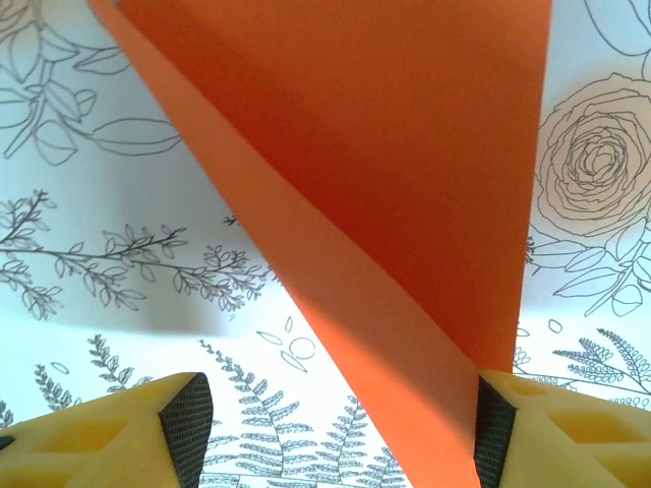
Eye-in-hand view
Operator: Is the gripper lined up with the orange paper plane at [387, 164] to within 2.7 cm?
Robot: no
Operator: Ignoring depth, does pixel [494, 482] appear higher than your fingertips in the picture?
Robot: no
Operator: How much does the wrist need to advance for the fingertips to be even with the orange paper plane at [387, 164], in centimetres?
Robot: 2.3
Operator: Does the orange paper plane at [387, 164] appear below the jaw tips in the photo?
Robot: no
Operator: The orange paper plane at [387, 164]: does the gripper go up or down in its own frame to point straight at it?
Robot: up
